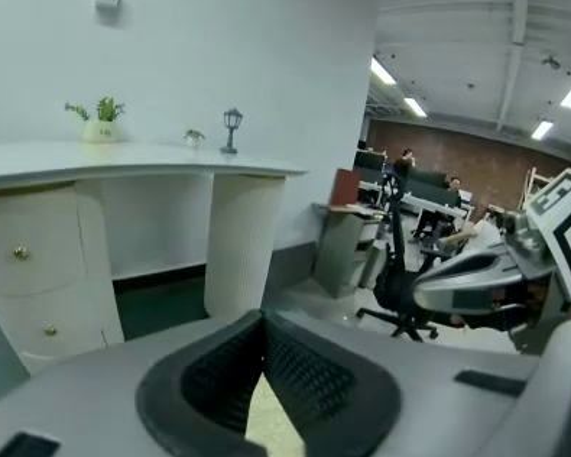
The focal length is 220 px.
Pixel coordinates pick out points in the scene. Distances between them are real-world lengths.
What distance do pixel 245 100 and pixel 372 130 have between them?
550.3 cm

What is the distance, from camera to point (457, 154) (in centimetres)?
474.5

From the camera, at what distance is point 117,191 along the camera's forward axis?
0.775 metres

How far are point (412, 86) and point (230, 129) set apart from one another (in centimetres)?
468.5

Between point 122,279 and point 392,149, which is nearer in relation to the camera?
point 122,279

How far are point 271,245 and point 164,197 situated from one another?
55.8cm

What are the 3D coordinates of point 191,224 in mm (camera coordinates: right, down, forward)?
(-500, -13, 1100)

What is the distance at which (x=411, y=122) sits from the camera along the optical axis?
500.8 cm

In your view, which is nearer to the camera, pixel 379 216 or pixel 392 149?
pixel 379 216

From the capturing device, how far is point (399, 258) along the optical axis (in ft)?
4.218

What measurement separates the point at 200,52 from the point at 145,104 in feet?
1.169

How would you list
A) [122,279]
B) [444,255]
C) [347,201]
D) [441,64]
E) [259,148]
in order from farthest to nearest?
[441,64], [347,201], [444,255], [259,148], [122,279]

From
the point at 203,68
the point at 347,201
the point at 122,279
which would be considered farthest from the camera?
the point at 347,201

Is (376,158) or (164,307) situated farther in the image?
(376,158)

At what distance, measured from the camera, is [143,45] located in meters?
0.595

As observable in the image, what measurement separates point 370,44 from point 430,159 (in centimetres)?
462.9

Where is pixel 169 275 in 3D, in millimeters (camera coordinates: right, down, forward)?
(-640, 277, 1121)

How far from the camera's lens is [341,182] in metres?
1.906

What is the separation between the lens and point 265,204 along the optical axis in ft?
2.561

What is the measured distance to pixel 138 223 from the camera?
2.931 feet

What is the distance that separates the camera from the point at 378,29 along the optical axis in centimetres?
209.6

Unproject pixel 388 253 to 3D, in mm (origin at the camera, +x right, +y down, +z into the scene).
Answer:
(707, 182, 1466)

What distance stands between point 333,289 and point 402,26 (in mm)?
3146
